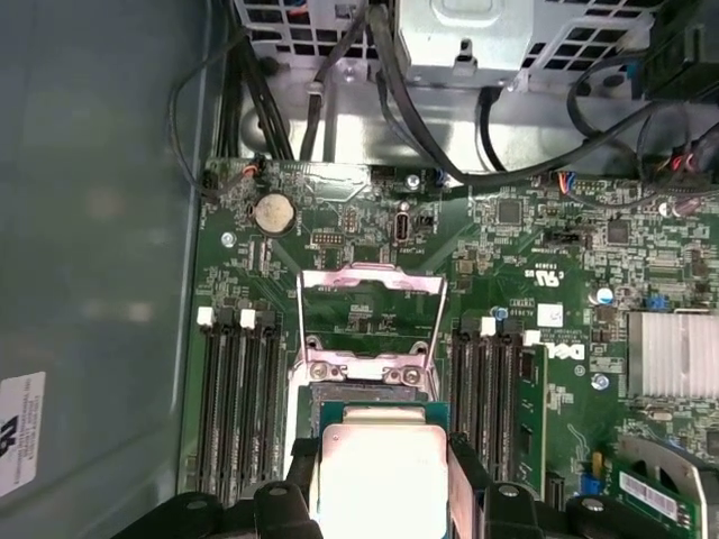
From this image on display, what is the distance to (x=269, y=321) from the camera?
212 millimetres

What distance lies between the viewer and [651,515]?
0.574 ft

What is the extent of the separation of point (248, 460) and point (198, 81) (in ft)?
0.630

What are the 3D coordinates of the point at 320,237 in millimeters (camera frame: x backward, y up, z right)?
(-232, 19, -19)

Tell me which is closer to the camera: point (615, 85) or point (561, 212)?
point (561, 212)

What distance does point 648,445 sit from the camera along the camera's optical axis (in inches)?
7.24

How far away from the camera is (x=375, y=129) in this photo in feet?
0.828

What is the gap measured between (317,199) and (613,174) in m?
0.167

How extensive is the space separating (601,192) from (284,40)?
0.613 feet

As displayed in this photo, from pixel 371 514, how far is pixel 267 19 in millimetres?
223

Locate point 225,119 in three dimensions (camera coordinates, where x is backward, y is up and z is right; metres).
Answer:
(-0.253, 0.088, -0.075)

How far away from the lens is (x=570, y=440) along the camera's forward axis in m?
0.224

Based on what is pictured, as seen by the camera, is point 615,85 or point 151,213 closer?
point 151,213

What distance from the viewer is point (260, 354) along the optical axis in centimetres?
22.4

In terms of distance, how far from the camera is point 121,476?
0.564ft

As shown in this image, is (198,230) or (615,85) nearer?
(198,230)

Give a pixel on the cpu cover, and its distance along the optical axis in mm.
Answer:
(372,273), 177 mm

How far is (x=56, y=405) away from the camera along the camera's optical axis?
131mm
